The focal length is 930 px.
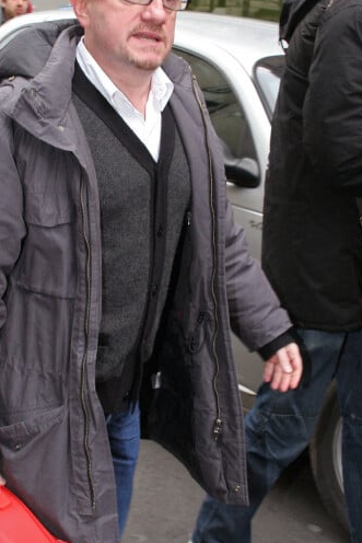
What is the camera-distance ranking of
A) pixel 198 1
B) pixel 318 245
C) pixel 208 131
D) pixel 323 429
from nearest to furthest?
pixel 208 131
pixel 318 245
pixel 323 429
pixel 198 1

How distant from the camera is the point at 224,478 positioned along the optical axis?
227cm

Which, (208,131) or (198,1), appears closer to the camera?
(208,131)

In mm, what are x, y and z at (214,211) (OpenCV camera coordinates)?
(78, -138, 2155)

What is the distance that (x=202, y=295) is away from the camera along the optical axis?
85.8 inches

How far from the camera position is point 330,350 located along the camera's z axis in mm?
2661

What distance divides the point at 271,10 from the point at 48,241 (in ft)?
40.8

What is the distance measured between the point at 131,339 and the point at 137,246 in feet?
0.71

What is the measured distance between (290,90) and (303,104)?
11 cm

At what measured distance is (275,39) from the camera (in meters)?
4.06

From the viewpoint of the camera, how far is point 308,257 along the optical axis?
8.49ft

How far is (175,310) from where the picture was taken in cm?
224

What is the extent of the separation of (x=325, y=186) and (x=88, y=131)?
32.9 inches

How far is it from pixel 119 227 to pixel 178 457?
72 cm

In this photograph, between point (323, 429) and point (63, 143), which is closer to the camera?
point (63, 143)

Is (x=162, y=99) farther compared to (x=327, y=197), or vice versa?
(x=327, y=197)

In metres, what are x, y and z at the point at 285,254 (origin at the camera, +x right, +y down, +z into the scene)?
(0.30, -0.05, 2.64)

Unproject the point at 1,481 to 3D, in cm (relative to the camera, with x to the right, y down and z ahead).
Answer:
(-37, 44, 195)

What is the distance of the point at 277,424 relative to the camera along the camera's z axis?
2782mm

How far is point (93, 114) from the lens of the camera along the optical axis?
6.43ft

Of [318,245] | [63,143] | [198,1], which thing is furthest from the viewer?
[198,1]

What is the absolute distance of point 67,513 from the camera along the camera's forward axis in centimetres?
195

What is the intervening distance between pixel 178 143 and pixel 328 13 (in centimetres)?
62
